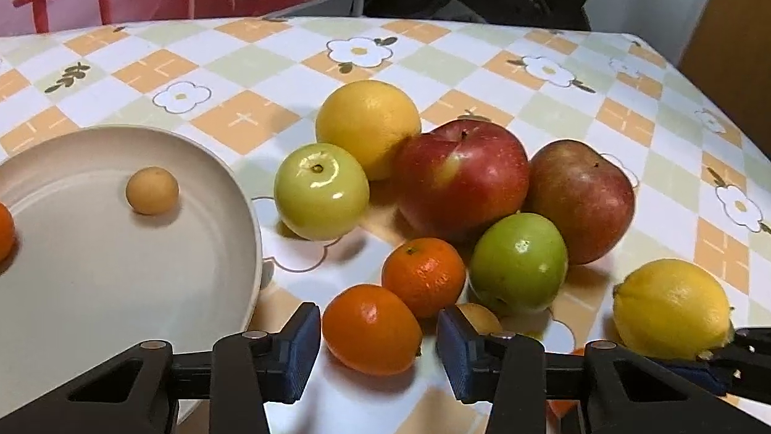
Prompt: Set the gripper width for the orange located at (370, 329): how wide is it?
Response: about 41 millimeters

Prompt: Give an estimate of the distance between the orange located at (370, 329) and the beige plate located at (95, 277).
Response: about 138 millimeters

